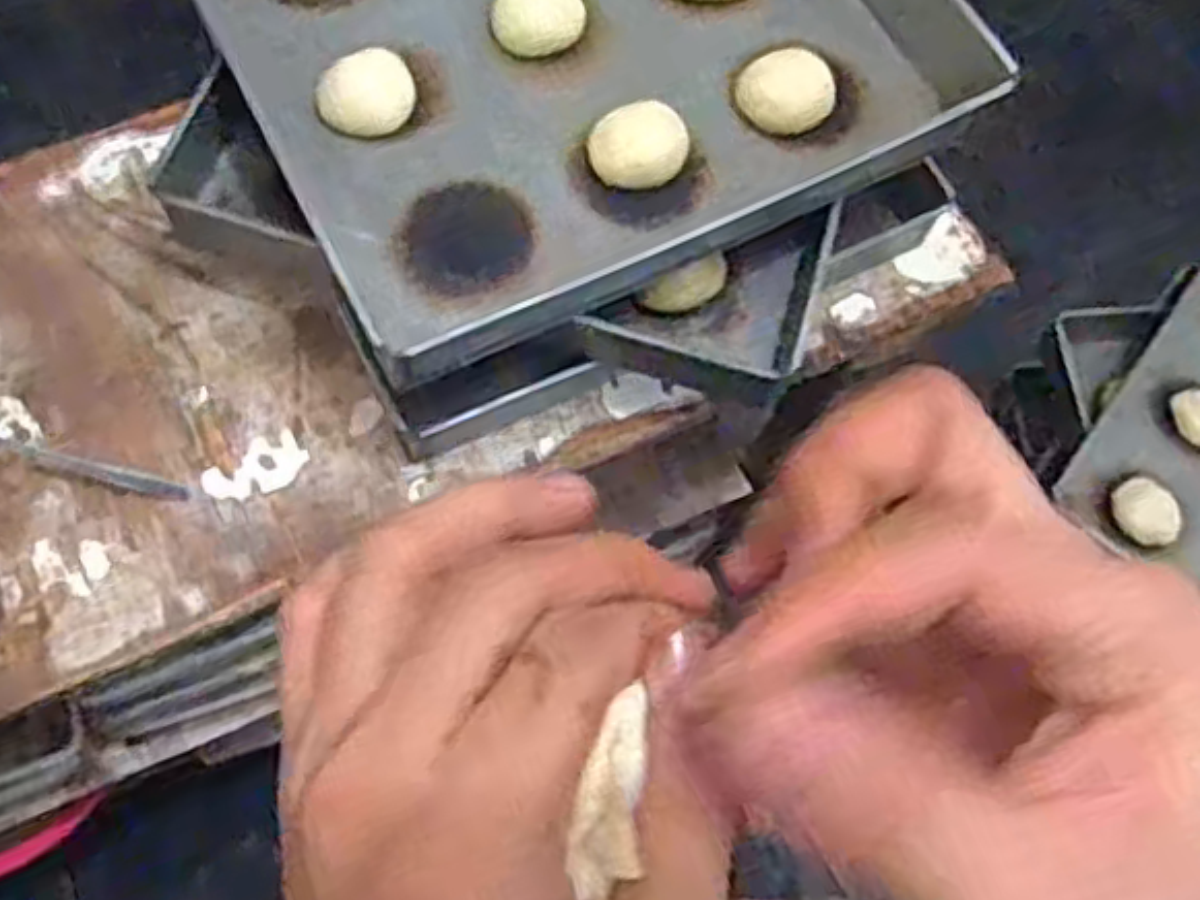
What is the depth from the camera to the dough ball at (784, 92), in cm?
74.6
